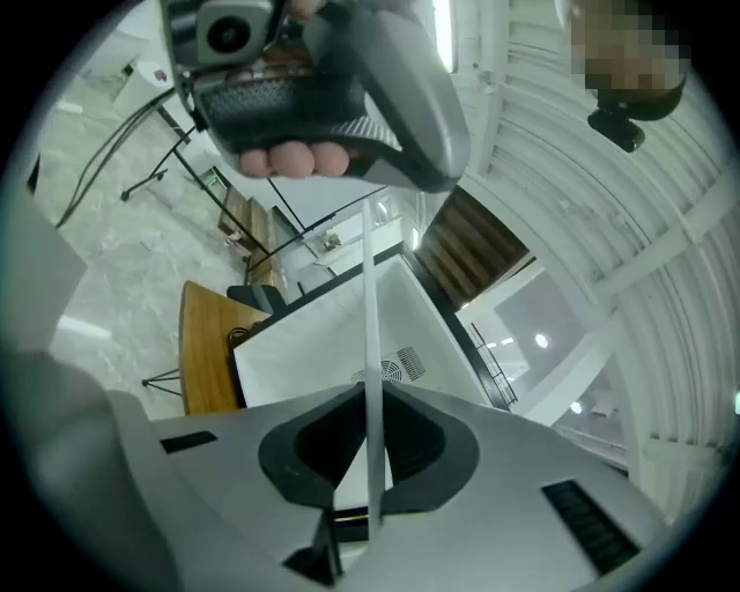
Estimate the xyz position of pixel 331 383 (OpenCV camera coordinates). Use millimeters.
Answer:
(-112, 244, 445)

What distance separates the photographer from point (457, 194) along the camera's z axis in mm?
1972

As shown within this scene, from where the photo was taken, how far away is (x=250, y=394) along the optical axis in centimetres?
29.7

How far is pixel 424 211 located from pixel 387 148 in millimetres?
3251

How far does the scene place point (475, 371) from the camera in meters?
0.226

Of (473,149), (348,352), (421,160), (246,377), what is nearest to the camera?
(421,160)

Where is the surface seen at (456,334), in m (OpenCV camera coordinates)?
(0.129, 0.062, 0.251)

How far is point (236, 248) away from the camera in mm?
1593

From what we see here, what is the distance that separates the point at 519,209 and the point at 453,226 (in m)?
1.004

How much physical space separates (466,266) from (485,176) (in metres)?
1.152

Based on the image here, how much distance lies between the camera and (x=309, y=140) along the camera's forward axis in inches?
2.40

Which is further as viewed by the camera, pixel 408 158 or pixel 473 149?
pixel 473 149

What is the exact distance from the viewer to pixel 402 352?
0.442 meters

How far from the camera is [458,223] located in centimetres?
216.1

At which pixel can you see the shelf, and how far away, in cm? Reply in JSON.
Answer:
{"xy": [246, 221], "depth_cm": 178.8}

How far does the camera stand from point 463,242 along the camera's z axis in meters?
2.174

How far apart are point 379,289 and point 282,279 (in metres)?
1.711

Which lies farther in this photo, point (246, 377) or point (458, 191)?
point (458, 191)
